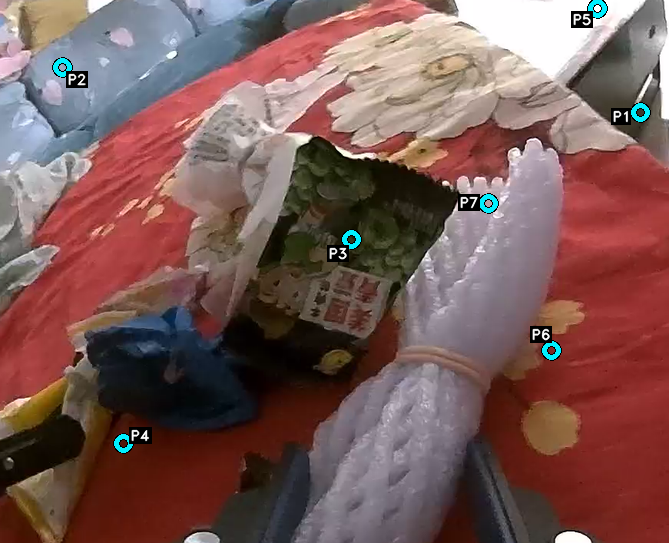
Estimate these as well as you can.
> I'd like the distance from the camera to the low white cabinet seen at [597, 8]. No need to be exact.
Close to 0.79 m.
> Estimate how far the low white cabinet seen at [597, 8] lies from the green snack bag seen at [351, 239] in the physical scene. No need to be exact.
Roughly 1.01 m.
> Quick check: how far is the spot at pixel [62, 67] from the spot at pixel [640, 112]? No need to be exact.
approx 2.61 m
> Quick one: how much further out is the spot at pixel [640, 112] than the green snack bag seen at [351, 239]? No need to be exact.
Looks like 0.88 m.
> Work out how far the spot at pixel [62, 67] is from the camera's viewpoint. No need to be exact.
Roughly 2.10 m from the viewpoint.
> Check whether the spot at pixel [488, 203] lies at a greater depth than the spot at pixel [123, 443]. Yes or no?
no
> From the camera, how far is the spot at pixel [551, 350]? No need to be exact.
The depth is 0.14 m.
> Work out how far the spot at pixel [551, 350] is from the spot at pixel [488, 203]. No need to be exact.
That's roughly 0.05 m.
